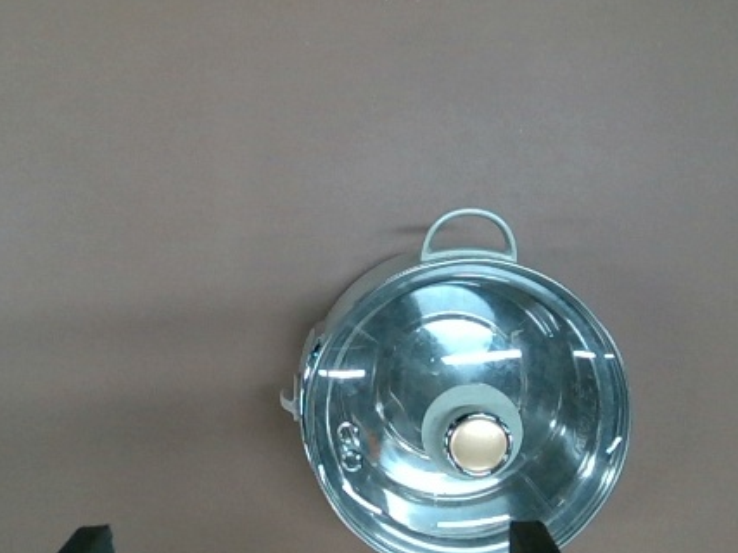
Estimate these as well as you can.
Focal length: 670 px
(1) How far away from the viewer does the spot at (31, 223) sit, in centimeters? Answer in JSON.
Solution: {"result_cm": 61.4}
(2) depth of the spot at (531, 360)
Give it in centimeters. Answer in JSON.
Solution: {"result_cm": 57.8}
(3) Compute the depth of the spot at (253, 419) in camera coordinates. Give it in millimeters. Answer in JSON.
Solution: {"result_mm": 627}
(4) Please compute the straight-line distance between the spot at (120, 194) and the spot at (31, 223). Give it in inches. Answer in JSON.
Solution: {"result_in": 3.5}
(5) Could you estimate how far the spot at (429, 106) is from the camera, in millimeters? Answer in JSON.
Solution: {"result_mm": 609}
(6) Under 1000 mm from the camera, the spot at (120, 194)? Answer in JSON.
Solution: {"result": true}
